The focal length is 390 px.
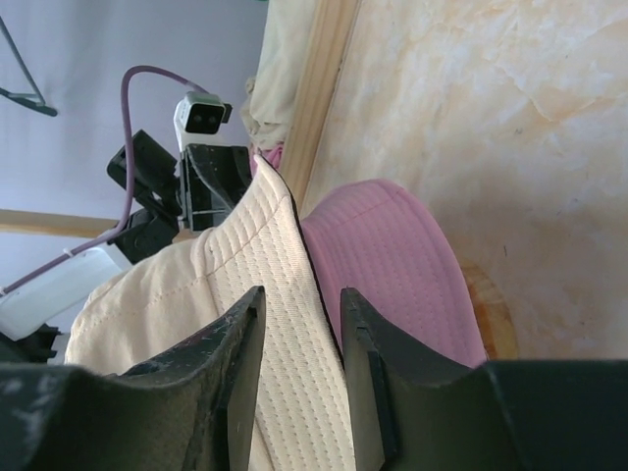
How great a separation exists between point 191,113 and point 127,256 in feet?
0.68

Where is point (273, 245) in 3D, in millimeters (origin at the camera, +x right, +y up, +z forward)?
(-19, -3, 178)

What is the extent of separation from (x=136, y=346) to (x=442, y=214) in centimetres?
25.2

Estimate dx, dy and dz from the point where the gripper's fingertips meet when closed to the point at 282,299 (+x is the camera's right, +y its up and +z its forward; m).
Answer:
(-0.010, -0.007, 0.023)

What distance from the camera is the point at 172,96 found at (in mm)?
711

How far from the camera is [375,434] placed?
2.97 inches

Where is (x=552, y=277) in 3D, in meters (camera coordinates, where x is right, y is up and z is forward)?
(0.147, -0.024, 0.234)

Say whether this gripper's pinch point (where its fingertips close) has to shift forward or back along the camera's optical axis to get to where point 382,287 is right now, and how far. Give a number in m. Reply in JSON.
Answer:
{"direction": "forward", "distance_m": 0.041}

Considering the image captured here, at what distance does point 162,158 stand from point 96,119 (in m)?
0.31

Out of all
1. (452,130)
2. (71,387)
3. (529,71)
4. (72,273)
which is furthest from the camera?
(72,273)

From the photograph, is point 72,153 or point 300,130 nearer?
point 300,130

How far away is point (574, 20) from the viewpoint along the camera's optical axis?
0.23 m

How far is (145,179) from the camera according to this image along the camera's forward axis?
47.9cm

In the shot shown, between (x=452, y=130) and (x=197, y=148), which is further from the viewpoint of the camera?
(x=197, y=148)

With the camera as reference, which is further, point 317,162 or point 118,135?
point 118,135

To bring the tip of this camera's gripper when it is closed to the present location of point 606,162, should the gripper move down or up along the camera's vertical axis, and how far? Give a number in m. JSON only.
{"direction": "up", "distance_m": 0.063}

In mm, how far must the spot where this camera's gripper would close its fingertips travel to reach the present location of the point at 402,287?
62

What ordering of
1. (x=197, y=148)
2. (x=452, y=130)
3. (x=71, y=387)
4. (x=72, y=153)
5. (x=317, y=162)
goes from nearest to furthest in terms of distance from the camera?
(x=71, y=387), (x=452, y=130), (x=197, y=148), (x=317, y=162), (x=72, y=153)

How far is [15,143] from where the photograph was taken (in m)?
0.67

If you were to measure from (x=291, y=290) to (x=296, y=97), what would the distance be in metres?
0.42

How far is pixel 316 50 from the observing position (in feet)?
1.65

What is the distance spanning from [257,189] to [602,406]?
0.17m

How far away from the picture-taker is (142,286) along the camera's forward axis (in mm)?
196

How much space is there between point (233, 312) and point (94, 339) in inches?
4.38

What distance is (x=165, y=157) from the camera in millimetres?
487

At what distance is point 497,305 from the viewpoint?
0.26 meters

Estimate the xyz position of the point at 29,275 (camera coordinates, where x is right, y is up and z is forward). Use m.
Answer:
(-0.364, -0.047, 0.488)
